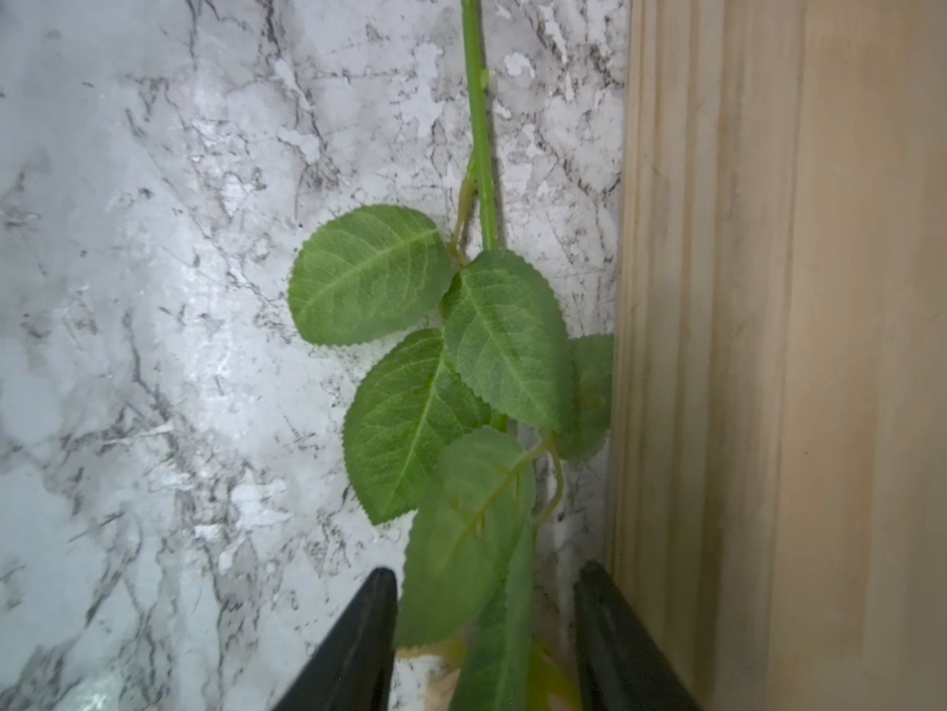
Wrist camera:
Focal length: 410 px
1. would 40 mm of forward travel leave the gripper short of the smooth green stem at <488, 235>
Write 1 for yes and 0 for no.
1
